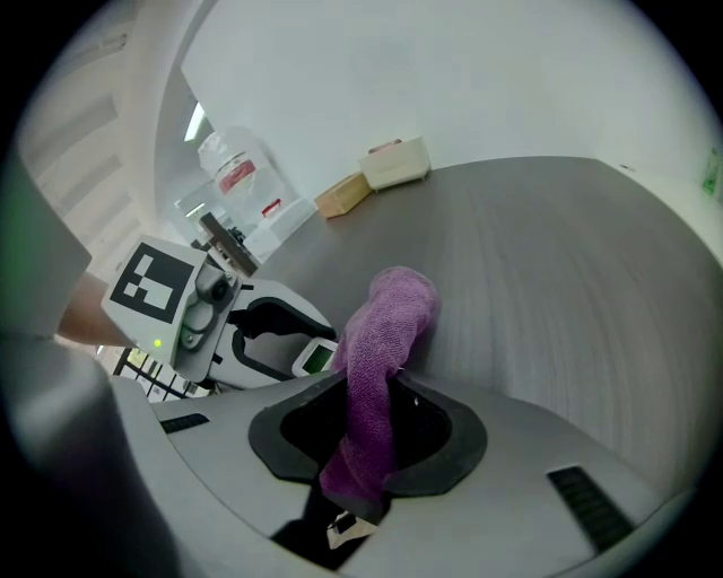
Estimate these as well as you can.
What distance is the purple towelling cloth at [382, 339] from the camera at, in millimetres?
97mm
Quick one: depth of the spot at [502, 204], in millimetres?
234mm
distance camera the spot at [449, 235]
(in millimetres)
237mm
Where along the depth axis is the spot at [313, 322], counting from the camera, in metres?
0.169m
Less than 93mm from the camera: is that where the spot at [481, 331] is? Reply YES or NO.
NO
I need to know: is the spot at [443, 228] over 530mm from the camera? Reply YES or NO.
NO
